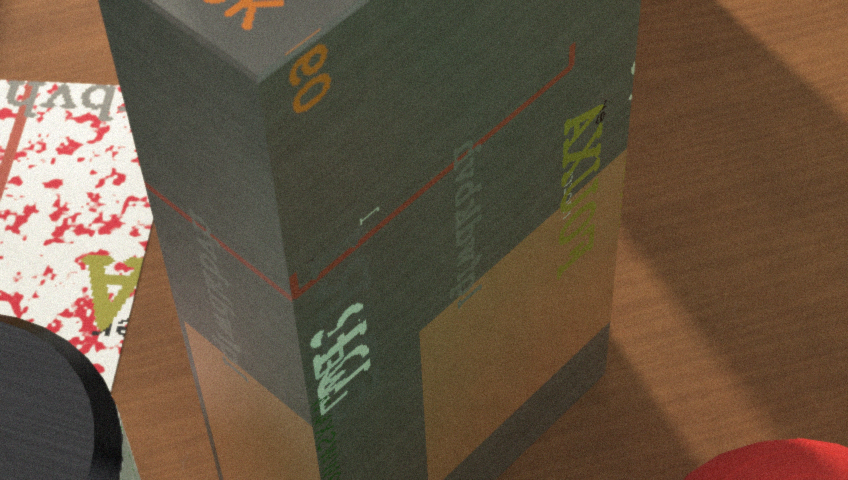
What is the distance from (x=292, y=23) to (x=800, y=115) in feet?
0.879

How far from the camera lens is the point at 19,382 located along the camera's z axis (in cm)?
29.5

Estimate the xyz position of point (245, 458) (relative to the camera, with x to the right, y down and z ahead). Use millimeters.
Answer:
(-39, 48, 370)

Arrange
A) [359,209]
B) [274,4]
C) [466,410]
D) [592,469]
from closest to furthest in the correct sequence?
[274,4], [359,209], [466,410], [592,469]

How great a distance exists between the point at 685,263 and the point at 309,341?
179mm

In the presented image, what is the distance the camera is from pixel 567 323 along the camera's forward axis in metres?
0.398

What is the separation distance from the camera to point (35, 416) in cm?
29.1

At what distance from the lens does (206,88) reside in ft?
0.868

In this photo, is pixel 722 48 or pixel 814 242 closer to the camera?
pixel 814 242

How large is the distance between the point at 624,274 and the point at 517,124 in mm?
145

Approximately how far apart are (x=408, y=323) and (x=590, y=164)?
0.183ft

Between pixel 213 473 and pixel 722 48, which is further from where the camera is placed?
pixel 722 48

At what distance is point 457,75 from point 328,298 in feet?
0.152

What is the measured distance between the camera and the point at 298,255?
0.941 feet

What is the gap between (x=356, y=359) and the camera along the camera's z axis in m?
0.325

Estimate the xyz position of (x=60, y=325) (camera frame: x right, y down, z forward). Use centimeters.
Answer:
(-9.8, 2.3, 45.3)

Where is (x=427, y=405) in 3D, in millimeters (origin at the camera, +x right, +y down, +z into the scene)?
(1, 36, 362)

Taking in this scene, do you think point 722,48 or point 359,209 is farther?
point 722,48

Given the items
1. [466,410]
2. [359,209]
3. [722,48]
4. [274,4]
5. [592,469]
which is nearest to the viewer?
[274,4]

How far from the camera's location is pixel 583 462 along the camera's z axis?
0.422 metres

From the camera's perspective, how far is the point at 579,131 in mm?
344

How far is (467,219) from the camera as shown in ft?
1.075

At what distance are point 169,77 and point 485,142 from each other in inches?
2.70
